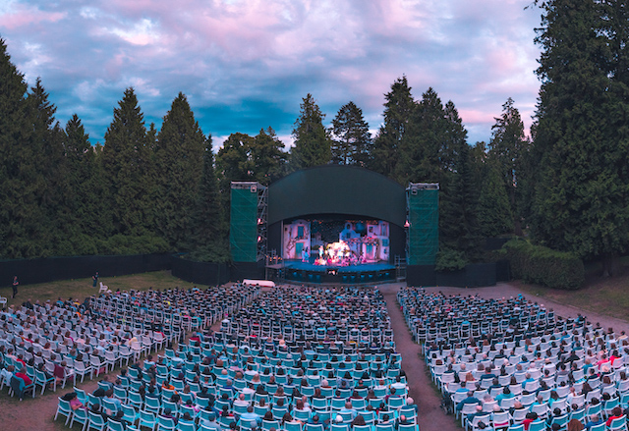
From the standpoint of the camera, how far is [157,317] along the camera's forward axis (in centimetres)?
1988

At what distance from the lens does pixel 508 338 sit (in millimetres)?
16188

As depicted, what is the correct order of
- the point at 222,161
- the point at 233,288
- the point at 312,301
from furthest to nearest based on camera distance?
the point at 222,161
the point at 233,288
the point at 312,301

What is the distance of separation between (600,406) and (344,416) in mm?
5646

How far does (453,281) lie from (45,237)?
3050 centimetres

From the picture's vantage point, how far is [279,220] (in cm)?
4019

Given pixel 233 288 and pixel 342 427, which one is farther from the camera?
pixel 233 288

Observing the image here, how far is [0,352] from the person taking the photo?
12906mm

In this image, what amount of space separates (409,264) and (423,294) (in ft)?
28.9

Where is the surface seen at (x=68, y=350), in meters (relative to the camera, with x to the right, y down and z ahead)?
(-7.50, 4.10, 13.72)

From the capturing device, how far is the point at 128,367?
13.2m

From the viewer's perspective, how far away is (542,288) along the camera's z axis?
31594 millimetres

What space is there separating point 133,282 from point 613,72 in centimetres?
3670

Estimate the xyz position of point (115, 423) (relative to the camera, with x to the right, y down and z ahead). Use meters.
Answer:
(-3.94, 4.12, 8.91)

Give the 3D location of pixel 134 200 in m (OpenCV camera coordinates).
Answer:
(-17.37, -1.42, 43.38)

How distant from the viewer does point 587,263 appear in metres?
32.8

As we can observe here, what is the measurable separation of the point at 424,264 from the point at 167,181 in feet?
87.4

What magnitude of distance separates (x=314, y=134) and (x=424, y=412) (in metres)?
54.4

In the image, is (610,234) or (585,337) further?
(610,234)

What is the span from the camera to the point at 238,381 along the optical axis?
37.2 feet

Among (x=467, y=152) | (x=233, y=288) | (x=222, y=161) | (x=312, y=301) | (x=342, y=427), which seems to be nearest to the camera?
(x=342, y=427)

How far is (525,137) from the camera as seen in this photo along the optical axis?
56031 millimetres

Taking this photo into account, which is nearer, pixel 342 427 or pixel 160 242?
pixel 342 427
